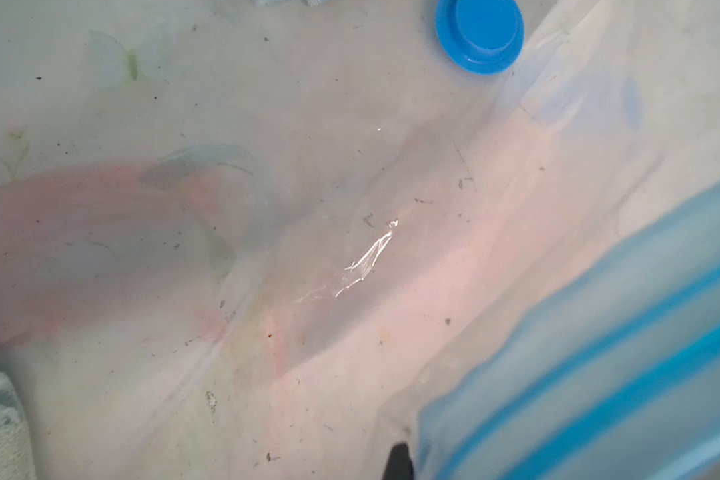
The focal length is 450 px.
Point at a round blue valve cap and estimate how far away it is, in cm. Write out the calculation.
Location: (479, 18)
Endpoints: (435, 25), (523, 25)
Size in pixels = 523 − 435 = 88 px
True size ≈ 5.0 cm
Distance = focal length × true size ÷ size in pixels = 450 × 5.0 ÷ 88 = 25.6 cm
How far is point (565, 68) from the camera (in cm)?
26.1
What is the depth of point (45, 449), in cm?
19.3
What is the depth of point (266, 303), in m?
0.215
